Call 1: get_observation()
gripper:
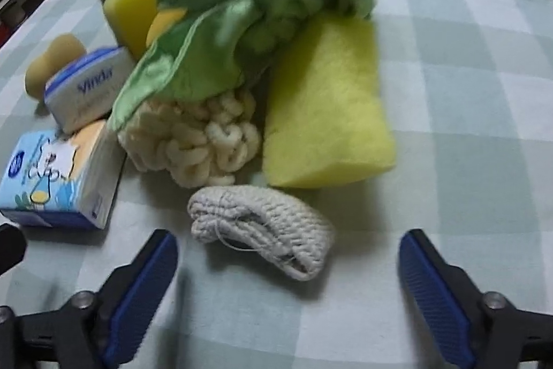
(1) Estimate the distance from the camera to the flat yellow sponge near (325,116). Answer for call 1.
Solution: 10.8 cm
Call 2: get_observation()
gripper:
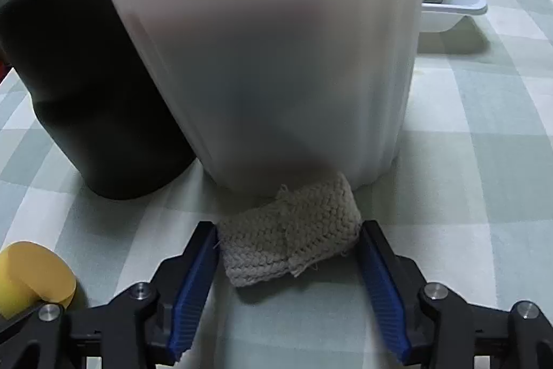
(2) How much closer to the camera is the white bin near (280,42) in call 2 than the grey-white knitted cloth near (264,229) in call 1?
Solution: 3.5 cm
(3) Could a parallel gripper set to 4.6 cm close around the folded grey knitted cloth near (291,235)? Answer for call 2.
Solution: Yes
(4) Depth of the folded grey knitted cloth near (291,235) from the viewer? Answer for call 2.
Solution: 10.9 cm
